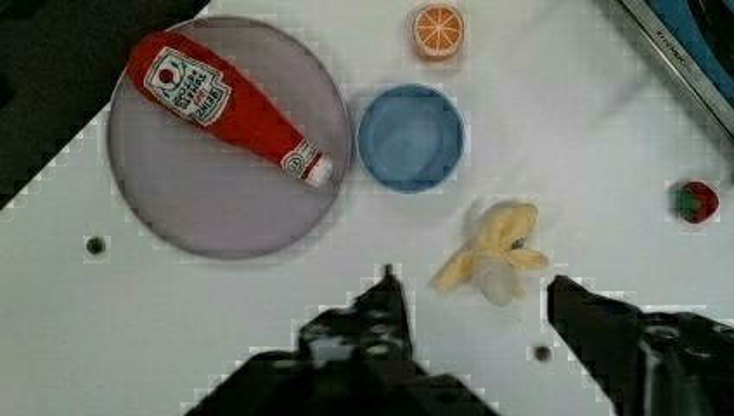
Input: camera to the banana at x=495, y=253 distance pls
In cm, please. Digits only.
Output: 55.1
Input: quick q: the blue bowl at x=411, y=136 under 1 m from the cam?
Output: Yes.
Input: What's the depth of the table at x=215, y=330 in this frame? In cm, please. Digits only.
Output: 56.4
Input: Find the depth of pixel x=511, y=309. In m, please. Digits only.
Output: 0.549
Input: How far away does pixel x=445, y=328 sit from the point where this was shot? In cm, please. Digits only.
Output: 54.9
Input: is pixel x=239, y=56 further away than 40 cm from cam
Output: Yes.
